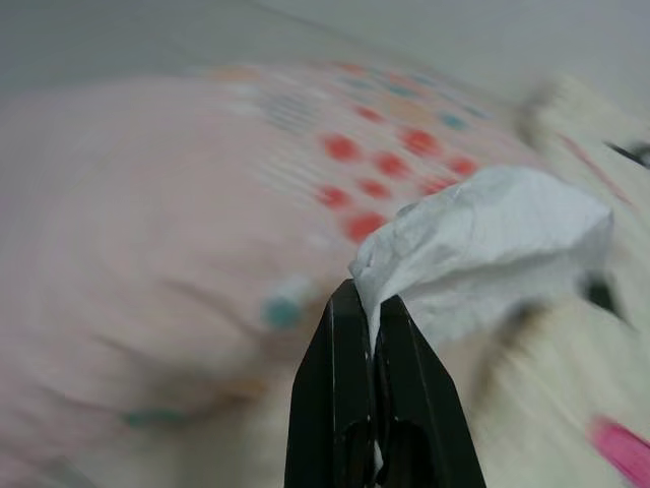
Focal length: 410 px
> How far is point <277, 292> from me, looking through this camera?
approx. 12.2 inches
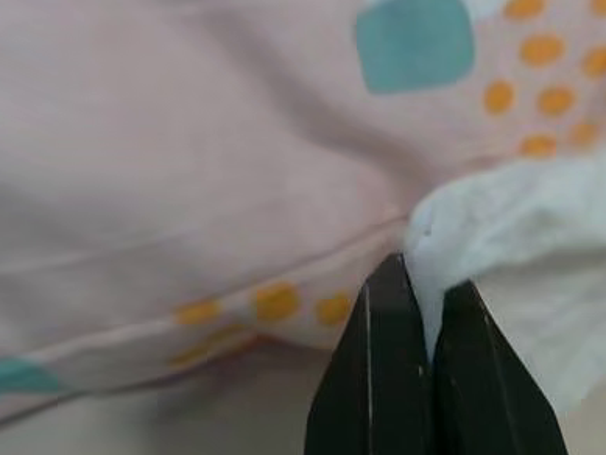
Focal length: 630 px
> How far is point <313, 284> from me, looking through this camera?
approx. 5.2 inches
